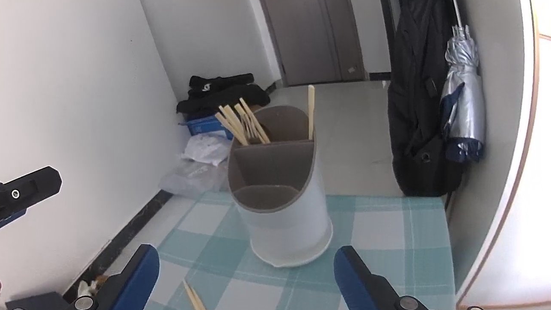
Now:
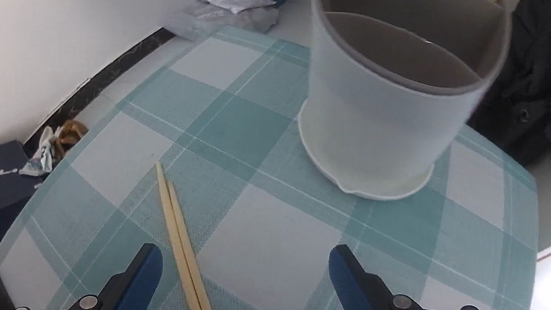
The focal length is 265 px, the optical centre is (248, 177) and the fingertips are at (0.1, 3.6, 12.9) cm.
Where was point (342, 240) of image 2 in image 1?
[284, 291]
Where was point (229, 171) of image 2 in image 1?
[221, 275]
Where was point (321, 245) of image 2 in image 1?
[272, 297]
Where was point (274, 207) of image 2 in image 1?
[246, 285]
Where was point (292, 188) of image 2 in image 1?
[253, 274]
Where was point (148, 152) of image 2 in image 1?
[176, 275]
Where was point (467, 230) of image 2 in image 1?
[370, 259]
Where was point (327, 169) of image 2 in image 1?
[267, 259]
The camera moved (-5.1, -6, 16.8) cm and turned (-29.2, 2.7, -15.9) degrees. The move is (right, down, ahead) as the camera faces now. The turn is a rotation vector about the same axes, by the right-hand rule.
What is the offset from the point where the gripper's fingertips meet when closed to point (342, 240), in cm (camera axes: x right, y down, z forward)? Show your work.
In image 1: (284, 291)
Lens distortion: too large to triangulate
Depth by eye ~ 16.1 cm
Right of the camera ~ 6.2 cm
Down from the camera ~ 4.1 cm
Offset = (right, down, depth) - fingertips = (6.2, 4.1, 16.1) - (0.1, 3.6, 12.9) = (6.1, 0.5, 3.2) cm
Between the fingers? no
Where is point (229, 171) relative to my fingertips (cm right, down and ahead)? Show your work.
In image 1: (221, 275)
Lens distortion: too large to triangulate
Depth by eye ~ 19.2 cm
Right of the camera = (x - centre x) * depth / focal length = (229 - 248) * 19.2 / 265 = -1.4 cm
Down from the camera = (y - centre y) * depth / focal length = (171 - 177) * 19.2 / 265 = -0.4 cm
Offset = (right, down, depth) - fingertips = (-1.4, -0.4, 19.2) - (0.1, 3.6, 12.9) = (-1.5, -4.0, 6.3) cm
Between the fingers? no
